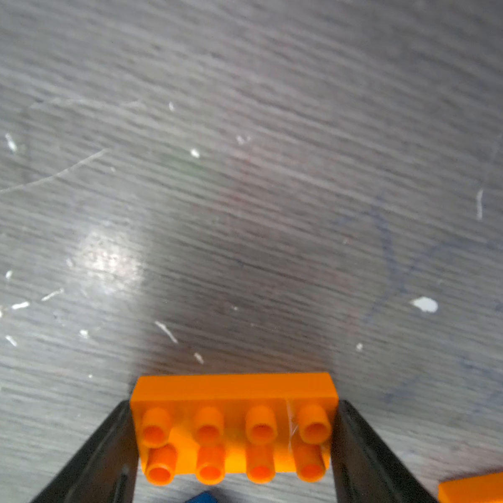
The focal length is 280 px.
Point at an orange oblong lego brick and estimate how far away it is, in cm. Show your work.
Position in the image: (244, 423)
Endpoints: (233, 375), (235, 473)
Size in pixels = √((235 − 233)² + (473 − 375)²) = 98 px
True size ≈ 3.1 cm
Depth = focal length × true size ÷ size in pixels = 280 × 3.1 ÷ 98 = 8.9 cm
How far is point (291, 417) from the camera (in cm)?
8.6
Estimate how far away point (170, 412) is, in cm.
8.5
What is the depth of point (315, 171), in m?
0.071
